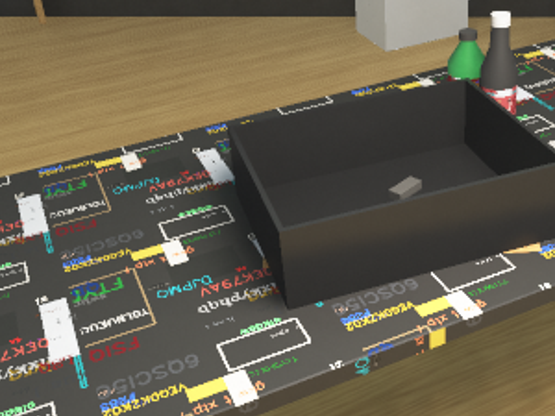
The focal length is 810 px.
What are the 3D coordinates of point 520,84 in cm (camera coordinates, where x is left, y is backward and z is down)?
(-46.9, -151.4, -23.8)

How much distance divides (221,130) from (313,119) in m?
0.279

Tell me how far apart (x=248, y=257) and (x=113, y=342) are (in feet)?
0.717

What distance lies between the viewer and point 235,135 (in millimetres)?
1184

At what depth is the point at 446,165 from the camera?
1.282m

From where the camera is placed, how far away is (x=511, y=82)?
123.7cm

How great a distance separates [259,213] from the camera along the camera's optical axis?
108.2 centimetres

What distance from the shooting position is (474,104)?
1.262 metres

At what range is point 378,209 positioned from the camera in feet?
3.244

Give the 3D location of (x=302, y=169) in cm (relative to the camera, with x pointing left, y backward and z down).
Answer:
(-4.0, -127.8, -6.2)

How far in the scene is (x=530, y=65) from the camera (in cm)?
158.1

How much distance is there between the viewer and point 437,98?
1277 mm

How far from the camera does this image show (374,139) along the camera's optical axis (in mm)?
1285

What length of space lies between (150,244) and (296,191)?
0.238 meters

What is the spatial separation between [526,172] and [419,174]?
0.864 feet

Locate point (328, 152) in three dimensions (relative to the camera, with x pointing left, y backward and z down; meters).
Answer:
(-0.081, -1.275, -0.088)
